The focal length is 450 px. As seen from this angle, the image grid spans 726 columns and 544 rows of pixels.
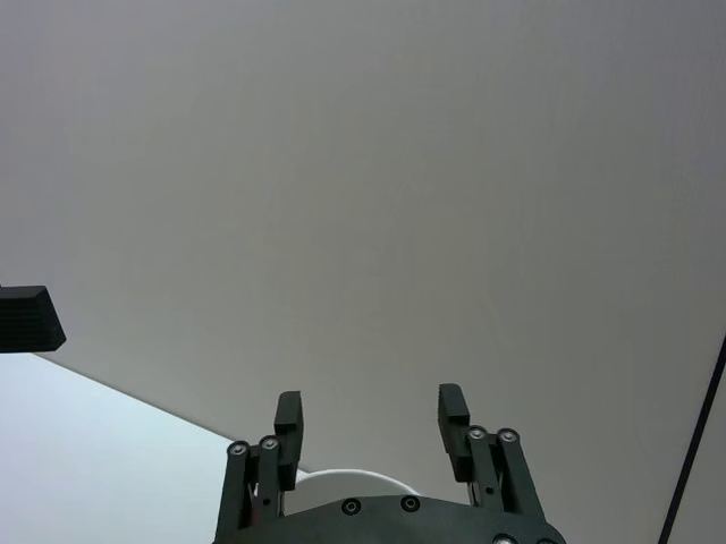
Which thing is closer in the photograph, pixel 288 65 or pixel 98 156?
pixel 288 65

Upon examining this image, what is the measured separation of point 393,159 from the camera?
0.31 metres

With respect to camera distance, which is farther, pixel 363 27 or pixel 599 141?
pixel 363 27

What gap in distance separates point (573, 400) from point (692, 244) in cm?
11.6

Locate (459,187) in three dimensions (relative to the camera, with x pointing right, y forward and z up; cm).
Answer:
(6.6, 29.1, 5.6)

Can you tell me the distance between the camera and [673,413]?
26.1 centimetres

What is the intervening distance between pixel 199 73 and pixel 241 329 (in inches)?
8.71

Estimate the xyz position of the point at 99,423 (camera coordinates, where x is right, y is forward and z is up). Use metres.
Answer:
(-0.256, 0.435, -0.148)

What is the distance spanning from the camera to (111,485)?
36.1 cm

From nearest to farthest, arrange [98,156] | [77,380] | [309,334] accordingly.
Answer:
[309,334] → [98,156] → [77,380]

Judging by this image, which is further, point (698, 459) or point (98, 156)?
point (98, 156)

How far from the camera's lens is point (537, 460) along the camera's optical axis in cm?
30.4

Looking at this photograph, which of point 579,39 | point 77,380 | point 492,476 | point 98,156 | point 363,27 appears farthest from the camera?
point 77,380

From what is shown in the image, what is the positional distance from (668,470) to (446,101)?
0.871 feet

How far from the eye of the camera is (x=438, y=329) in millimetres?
318

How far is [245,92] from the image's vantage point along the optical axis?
35.1 cm

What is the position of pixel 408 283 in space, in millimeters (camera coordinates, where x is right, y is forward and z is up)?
(35, 321, -8)

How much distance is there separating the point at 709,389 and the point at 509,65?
0.22 meters

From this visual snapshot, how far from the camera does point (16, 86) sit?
0.48 metres

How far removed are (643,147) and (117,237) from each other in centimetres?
45.6

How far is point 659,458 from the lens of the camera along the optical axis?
0.882 feet

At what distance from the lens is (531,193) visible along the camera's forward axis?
0.893 ft

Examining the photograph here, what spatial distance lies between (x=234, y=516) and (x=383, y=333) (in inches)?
8.95
